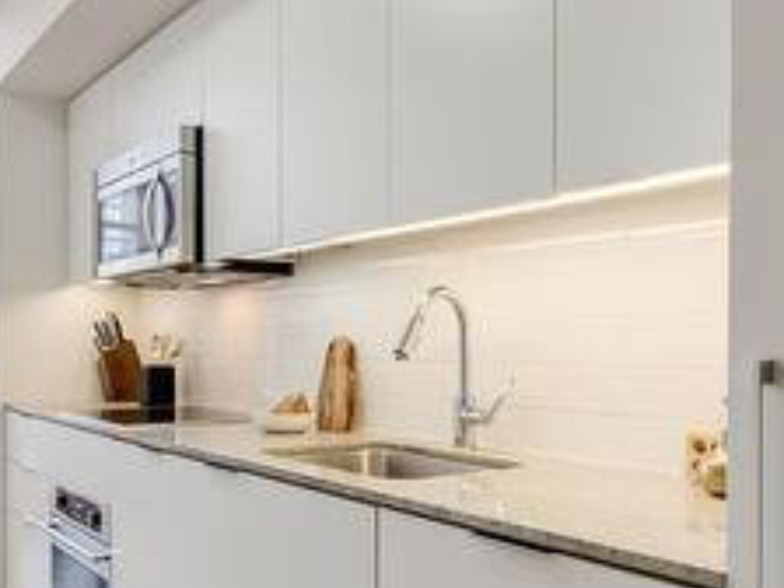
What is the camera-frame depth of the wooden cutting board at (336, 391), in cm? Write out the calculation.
Edges: (340, 335), (337, 435)
Physical size across the view ≈ 29.9 cm
Size in pixels = √((340 − 337)² + (435 − 335)²) = 100 px
Focal length ≈ 860 px
Distance from the camera = focal length × physical size ÷ size in pixels = 860 × 29.9 ÷ 100 = 257.1 cm
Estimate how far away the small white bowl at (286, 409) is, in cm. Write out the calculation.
Edges: (261, 419), (313, 419)
Physical size across the view ≈ 16.4 cm
Size in pixels = 313 − 261 = 52 px
Distance from the camera = focal length × physical size ÷ size in pixels = 860 × 16.4 ÷ 52 = 271.2 cm
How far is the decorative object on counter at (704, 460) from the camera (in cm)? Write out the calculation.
Edges: (711, 430), (710, 497)
Physical size across the view ≈ 11.9 cm
Size in pixels = √((711 − 710)² + (497 − 430)²) = 67 px
Distance from the camera = focal length × physical size ÷ size in pixels = 860 × 11.9 ÷ 67 = 152.7 cm
